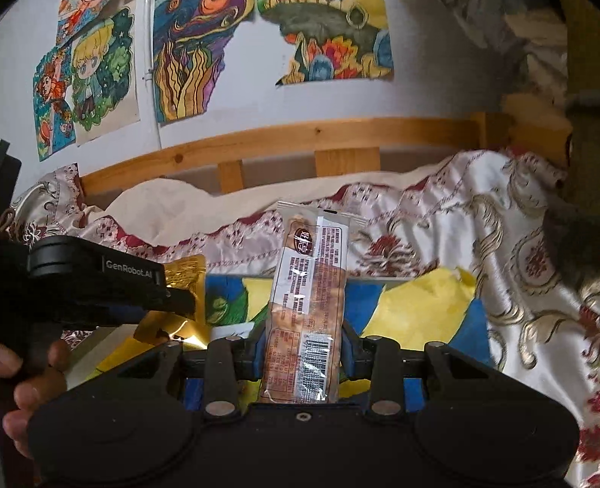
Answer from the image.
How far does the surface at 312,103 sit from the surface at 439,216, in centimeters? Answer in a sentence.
The distance separating the surface at 439,216 and the surface at 312,103 is roughly 34.2 centimeters.
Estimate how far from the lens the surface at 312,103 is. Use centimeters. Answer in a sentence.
In camera coordinates, the surface at 312,103 has a depth of 51.4 centimeters.
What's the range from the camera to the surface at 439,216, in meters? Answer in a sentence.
Looking through the camera, the surface at 439,216 is about 0.327 meters away.
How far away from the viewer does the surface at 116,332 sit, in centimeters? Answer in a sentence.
The surface at 116,332 is at a depth of 26.2 centimeters.
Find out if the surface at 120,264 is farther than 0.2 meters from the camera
no
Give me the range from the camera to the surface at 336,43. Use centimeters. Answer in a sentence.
Looking through the camera, the surface at 336,43 is about 45.9 centimeters away.
